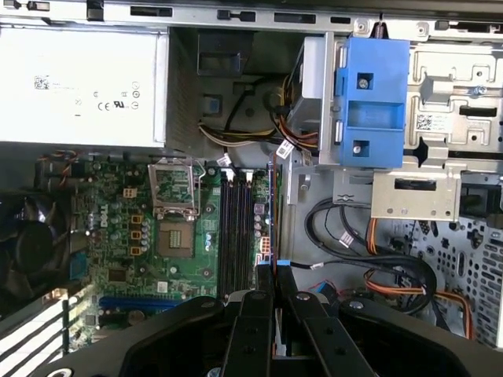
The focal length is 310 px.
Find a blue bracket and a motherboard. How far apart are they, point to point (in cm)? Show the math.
Blue bracket: at (371, 84), depth ≈ 20.1 cm
Motherboard: at (177, 232), depth ≈ 36.0 cm
Difference in the image plane ≈ 20.1 cm
Depth difference = 36.0 − 20.1 = 15.9 cm
Total distance = √(difference in the image plane² + depth difference²) = √(20.1² + 15.9²) = 25.6 cm
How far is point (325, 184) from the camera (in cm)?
37.0
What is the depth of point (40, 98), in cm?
21.1
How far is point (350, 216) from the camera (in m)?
0.368
